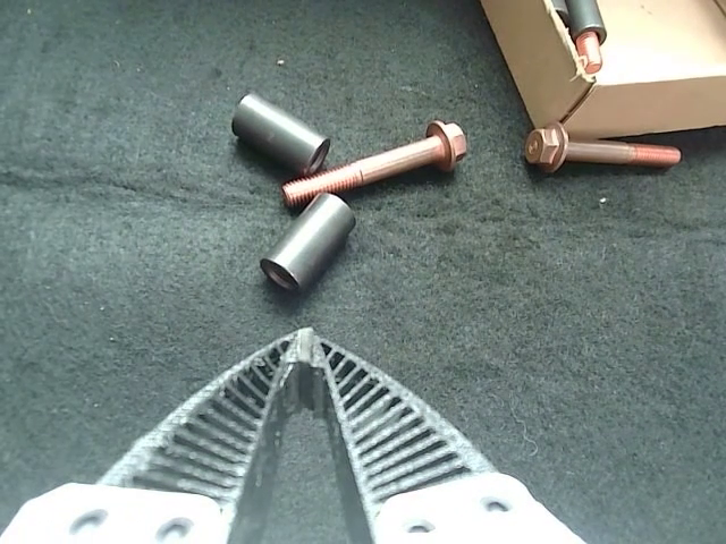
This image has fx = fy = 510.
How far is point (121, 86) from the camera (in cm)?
22.3
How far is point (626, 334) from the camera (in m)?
0.23
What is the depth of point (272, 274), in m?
0.20
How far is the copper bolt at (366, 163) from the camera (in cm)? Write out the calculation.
Actual size ≈ 7.8 cm
Edges: (294, 180), (465, 140)
Size in pixels = √((465 - 294)² + (180 - 140)²) = 176 px
Distance = focal length · actual size / size in pixels = 510 · 7.8 / 176 = 22.6 cm
